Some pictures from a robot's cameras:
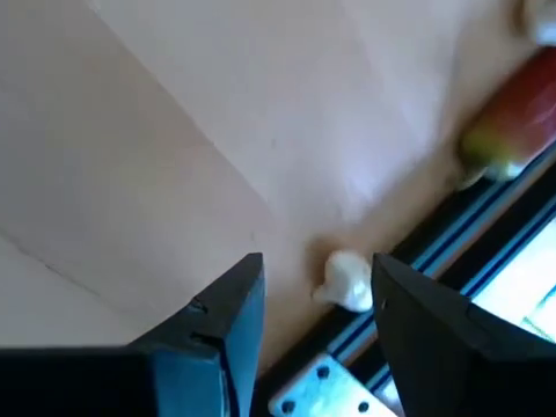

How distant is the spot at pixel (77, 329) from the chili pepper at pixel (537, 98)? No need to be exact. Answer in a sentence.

The spot at pixel (77, 329) lies at a distance from the chili pepper at pixel (537, 98) of about 12 in.

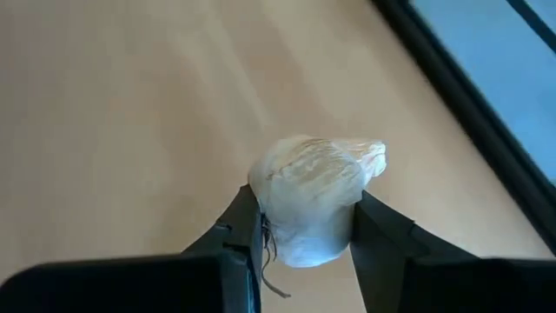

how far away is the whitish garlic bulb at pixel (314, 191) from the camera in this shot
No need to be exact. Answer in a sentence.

Looking through the camera, the whitish garlic bulb at pixel (314, 191) is about 3 in away.

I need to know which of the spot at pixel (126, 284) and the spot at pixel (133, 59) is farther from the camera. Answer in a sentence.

Of the spot at pixel (126, 284) and the spot at pixel (133, 59), the one sitting further away is the spot at pixel (133, 59).

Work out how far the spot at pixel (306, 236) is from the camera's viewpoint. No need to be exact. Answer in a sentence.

From the lens, the spot at pixel (306, 236) is about 3 in away.

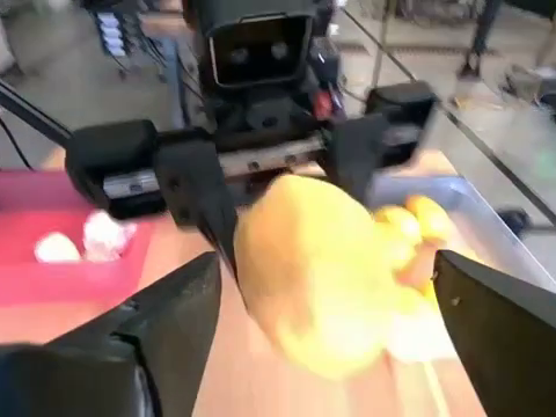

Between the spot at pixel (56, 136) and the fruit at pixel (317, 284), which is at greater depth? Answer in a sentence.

Of the spot at pixel (56, 136) and the fruit at pixel (317, 284), the one farther from the camera is the spot at pixel (56, 136).

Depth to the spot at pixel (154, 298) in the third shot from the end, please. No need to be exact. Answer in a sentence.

Relative to the camera, the spot at pixel (154, 298) in the third shot from the end sits at a depth of 8 in.

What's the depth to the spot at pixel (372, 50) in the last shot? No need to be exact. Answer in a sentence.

The distance between the lens and the spot at pixel (372, 50) in the last shot is 162 in.

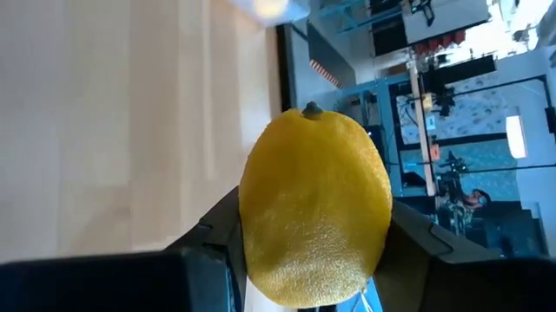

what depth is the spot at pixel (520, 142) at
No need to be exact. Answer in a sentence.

Relative to the camera, the spot at pixel (520, 142) sits at a depth of 138 in.

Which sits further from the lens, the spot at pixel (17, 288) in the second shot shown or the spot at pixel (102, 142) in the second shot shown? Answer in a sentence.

Of the spot at pixel (102, 142) in the second shot shown and the spot at pixel (17, 288) in the second shot shown, the one with the larger depth is the spot at pixel (102, 142) in the second shot shown.

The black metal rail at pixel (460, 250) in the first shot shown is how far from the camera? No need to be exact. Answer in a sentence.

The distance between the lens and the black metal rail at pixel (460, 250) in the first shot shown is 10 in.

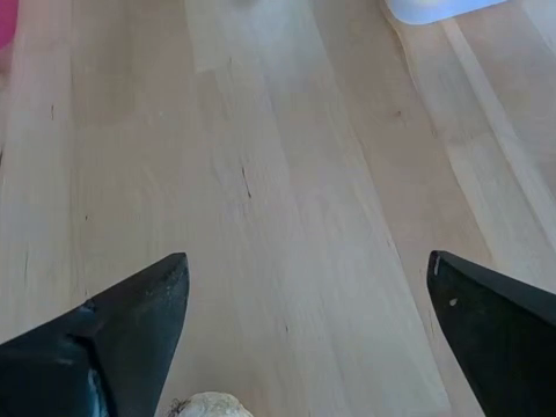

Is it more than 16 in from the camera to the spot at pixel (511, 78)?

no

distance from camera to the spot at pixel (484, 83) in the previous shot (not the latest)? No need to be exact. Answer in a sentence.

Seen from the camera, the spot at pixel (484, 83) in the previous shot (not the latest) lies at a depth of 143 in.

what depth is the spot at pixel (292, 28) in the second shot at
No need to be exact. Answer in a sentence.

The range from the camera to the spot at pixel (292, 28) in the second shot is 11 in.

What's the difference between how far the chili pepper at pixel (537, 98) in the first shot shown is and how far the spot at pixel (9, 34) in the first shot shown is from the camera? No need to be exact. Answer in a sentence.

Along the depth axis, the chili pepper at pixel (537, 98) in the first shot shown lies beyond the spot at pixel (9, 34) in the first shot shown by 3 in.

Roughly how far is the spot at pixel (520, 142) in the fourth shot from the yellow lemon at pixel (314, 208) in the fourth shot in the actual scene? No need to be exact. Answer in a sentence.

The distance from the spot at pixel (520, 142) in the fourth shot to the yellow lemon at pixel (314, 208) in the fourth shot is 181 in.

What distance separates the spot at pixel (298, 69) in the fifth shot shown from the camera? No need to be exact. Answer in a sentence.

The camera is separated from the spot at pixel (298, 69) in the fifth shot shown by 10 in.

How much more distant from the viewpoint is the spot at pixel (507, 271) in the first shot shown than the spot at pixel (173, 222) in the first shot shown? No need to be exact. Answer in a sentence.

The depth gap between the spot at pixel (173, 222) in the first shot shown and the farther spot at pixel (507, 271) in the first shot shown is 4 in.

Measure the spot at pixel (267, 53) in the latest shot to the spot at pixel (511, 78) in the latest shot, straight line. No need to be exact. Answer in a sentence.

The 3D distance between the spot at pixel (267, 53) in the latest shot and the spot at pixel (511, 78) in the latest shot comes to 6 in.

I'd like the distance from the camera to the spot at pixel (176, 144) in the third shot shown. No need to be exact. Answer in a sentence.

Along the camera's viewing axis, the spot at pixel (176, 144) in the third shot shown is 7 in out.

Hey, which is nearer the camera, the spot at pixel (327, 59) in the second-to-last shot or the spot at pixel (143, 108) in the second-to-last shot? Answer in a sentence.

From the camera's viewpoint, the closer of the spot at pixel (327, 59) in the second-to-last shot and the spot at pixel (143, 108) in the second-to-last shot is the spot at pixel (143, 108) in the second-to-last shot.

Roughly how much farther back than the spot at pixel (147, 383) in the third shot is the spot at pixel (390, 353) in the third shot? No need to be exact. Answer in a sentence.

The front-to-back separation from the spot at pixel (147, 383) in the third shot back to the spot at pixel (390, 353) in the third shot is 13 in.

